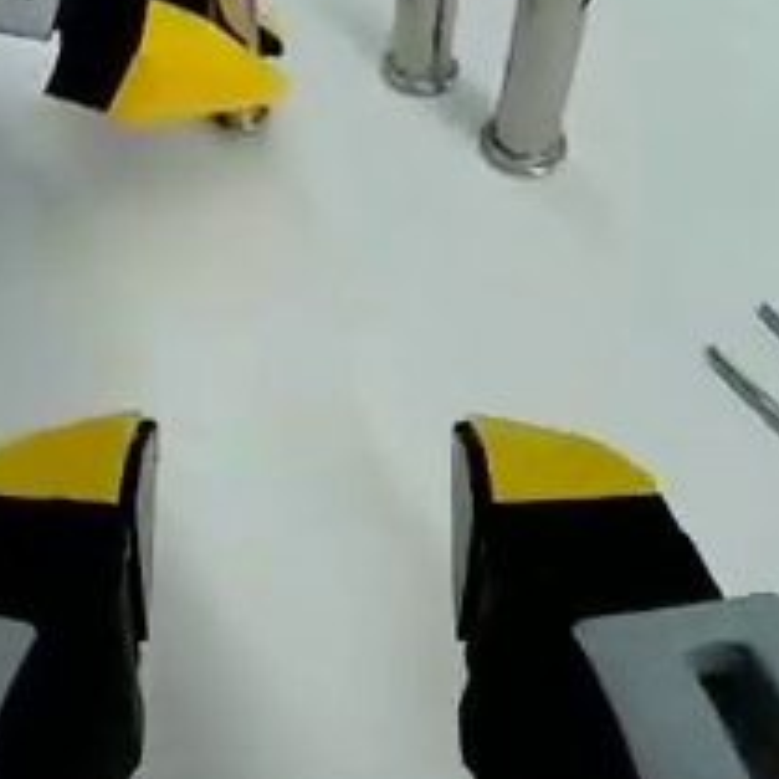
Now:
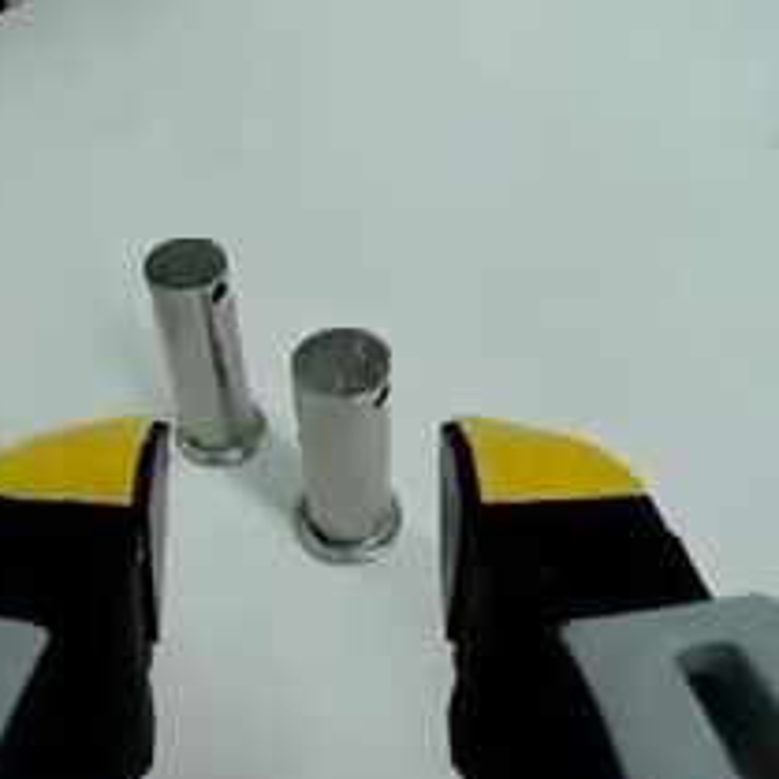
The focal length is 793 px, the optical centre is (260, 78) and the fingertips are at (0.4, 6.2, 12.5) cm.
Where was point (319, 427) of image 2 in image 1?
[526, 34]
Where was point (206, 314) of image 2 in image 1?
out of view
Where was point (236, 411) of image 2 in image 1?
[441, 53]
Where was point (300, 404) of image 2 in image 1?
[521, 3]
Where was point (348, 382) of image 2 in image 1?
out of view
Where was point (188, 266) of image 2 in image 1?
out of view
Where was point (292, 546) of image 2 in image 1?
[477, 160]
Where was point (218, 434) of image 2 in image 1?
[423, 65]
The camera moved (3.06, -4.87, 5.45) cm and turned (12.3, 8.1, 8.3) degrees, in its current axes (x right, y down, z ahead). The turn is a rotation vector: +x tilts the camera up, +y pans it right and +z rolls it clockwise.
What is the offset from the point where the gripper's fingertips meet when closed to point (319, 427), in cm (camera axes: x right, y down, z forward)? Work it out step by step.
Same point in image 1: (526, 34)
Lens distortion: too large to triangulate
Depth ≈ 14.6 cm
Right of the camera ≈ 1.1 cm
Down from the camera ≈ 6.9 cm
From the fingertips = (right, down, depth) − fingertips = (1.1, 6.9, 14.6) − (0.4, 6.2, 12.5) = (0.7, 0.7, 2.1) cm
Would the fingertips close on that exact spot? no
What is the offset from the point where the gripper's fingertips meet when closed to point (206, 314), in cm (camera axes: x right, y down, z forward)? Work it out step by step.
Same point in image 1: out of view, so can't triangulate
Depth ≈ 17.4 cm
Right of the camera ≈ -1.2 cm
Down from the camera ≈ 5.4 cm
From the fingertips = (right, down, depth) − fingertips = (-1.2, 5.4, 17.4) − (0.4, 6.2, 12.5) = (-1.6, -0.8, 4.9) cm
Would the fingertips close on that exact spot? no
